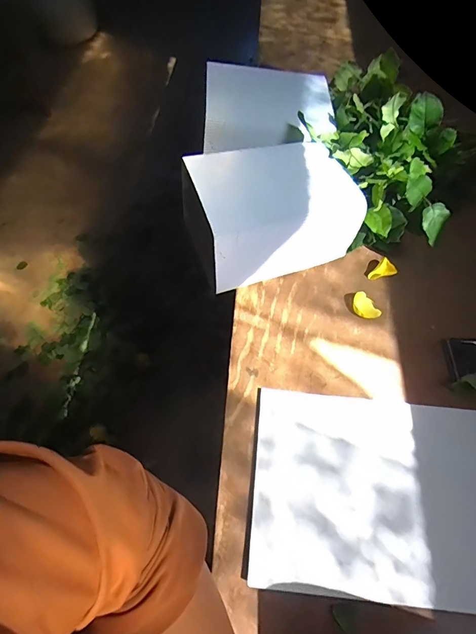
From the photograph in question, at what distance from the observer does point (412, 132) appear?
0.578 meters

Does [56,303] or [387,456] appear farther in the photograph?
[56,303]

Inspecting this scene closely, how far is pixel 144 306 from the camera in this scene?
150.3cm

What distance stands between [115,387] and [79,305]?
1.283 feet

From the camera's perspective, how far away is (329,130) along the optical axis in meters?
0.614

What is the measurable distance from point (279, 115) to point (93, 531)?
2.354 feet

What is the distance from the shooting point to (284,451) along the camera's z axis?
1.510 feet

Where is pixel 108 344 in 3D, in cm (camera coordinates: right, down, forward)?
(-48.2, 10.3, 145.4)

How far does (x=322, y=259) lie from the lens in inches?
23.31

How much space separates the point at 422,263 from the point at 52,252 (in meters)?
1.651

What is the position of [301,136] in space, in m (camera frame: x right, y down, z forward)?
(0.099, -0.281, 0.606)

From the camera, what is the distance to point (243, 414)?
48.8cm

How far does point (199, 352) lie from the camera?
1.429 meters

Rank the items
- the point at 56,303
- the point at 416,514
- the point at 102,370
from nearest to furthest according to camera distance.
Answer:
the point at 416,514
the point at 102,370
the point at 56,303

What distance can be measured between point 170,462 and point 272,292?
980mm

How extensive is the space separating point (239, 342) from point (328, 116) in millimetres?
394

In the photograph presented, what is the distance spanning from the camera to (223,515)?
430 mm

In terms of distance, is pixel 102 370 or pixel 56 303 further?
pixel 56 303

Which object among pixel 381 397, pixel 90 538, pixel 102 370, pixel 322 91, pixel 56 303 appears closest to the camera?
pixel 90 538

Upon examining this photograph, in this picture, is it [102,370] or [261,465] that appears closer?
[261,465]

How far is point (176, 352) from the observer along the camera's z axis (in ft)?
4.694

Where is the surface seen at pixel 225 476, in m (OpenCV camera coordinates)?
(-0.015, 0.186, 0.454)

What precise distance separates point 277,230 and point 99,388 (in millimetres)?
1098
